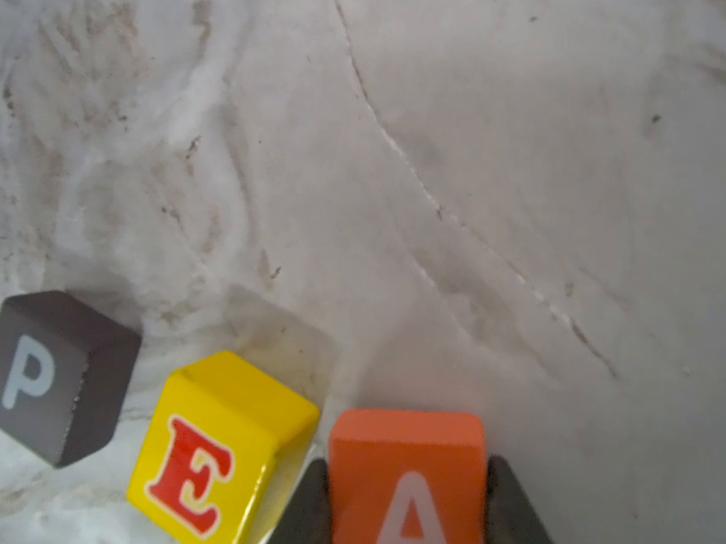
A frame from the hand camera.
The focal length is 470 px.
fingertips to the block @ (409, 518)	1.1 cm.
